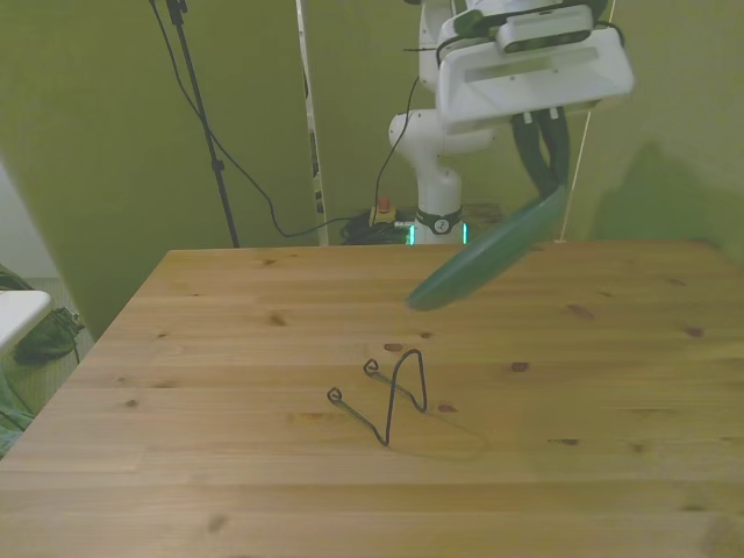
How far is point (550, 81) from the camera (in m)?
0.454
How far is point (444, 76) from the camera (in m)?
0.455
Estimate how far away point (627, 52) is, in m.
0.454
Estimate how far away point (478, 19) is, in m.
0.449
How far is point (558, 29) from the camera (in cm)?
46.1
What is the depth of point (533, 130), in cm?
45.6
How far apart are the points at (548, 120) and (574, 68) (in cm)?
5.8
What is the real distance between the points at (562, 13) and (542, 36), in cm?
3.1
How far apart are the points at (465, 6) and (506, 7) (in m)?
0.101
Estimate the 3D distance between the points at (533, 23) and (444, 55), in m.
0.092
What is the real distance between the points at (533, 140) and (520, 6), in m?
0.128
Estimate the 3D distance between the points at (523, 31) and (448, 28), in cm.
7.5
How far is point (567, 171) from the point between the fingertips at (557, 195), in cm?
2.5
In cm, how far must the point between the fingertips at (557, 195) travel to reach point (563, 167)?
2.8
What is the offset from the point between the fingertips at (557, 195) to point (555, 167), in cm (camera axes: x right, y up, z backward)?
-0.3, 2.8, 0.2
